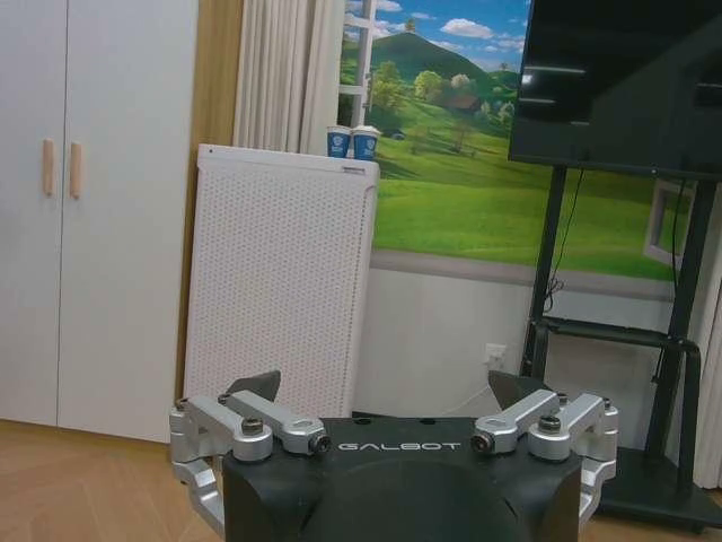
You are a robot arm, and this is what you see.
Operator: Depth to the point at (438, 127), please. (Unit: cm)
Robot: about 176 cm
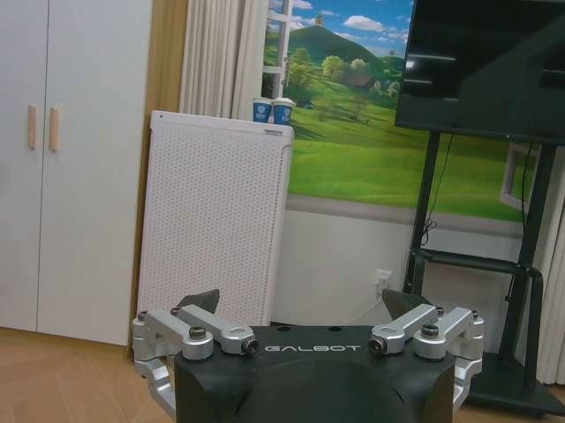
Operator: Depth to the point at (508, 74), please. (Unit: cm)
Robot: about 144 cm
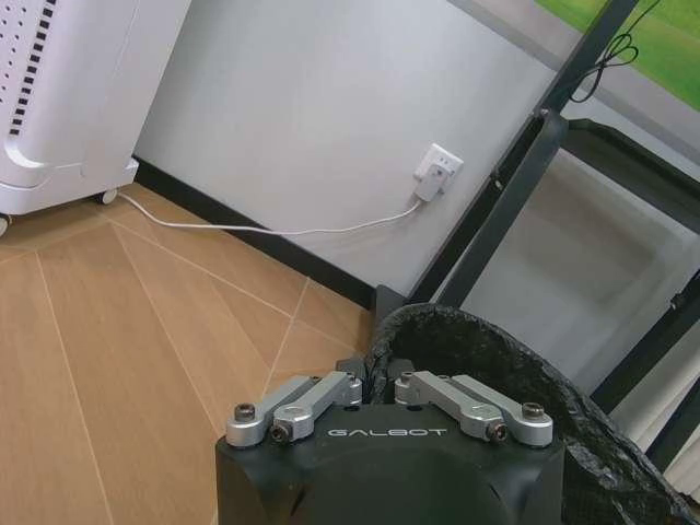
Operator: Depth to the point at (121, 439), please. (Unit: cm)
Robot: about 46 cm
